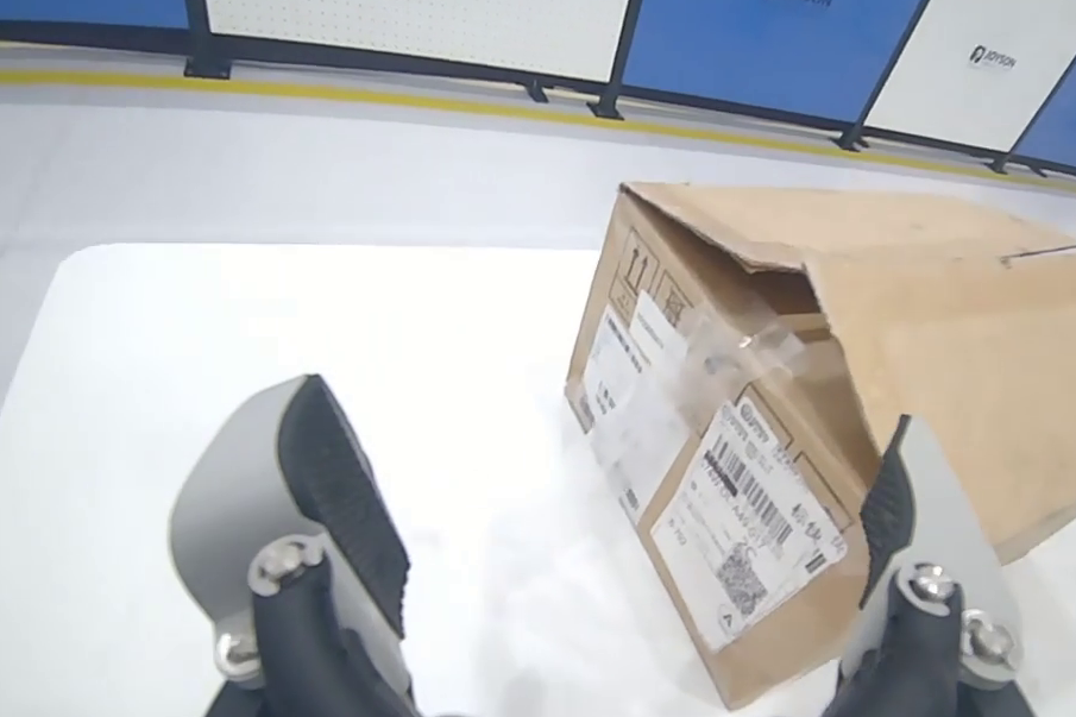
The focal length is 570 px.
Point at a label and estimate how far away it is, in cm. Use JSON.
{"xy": [741, 535], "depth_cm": 24.8}
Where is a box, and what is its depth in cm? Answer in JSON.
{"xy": [757, 339], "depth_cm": 23.0}
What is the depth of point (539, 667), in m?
0.283
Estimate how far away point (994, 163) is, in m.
3.704
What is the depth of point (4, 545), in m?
0.251
